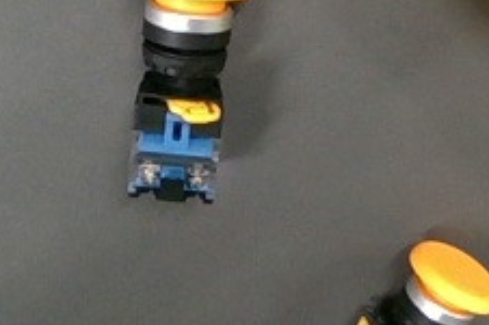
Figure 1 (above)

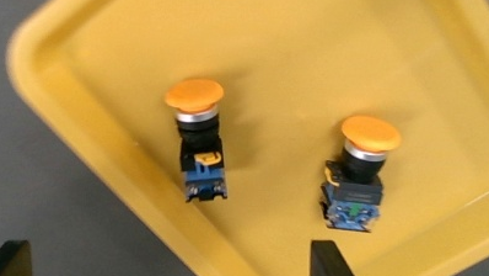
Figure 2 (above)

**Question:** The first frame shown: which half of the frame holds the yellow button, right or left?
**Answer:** right

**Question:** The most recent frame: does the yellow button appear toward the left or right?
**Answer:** right

